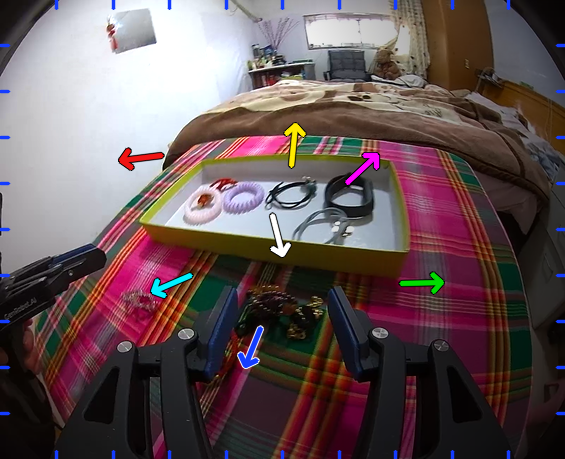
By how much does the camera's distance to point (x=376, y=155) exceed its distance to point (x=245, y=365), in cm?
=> Roughly 17.7 centimetres
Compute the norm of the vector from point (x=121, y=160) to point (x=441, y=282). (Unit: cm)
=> Roughly 165.6 centimetres
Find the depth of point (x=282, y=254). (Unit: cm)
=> Roughly 17.7 centimetres
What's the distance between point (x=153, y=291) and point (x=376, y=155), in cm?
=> Roughly 36.0 centimetres
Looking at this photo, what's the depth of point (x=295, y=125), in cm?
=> Roughly 68.5 centimetres
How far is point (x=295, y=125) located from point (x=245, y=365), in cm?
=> Roughly 73.4 centimetres
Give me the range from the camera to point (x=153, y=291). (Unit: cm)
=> Roughly 18.9 centimetres
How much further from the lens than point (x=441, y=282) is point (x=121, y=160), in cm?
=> Roughly 97.2 centimetres
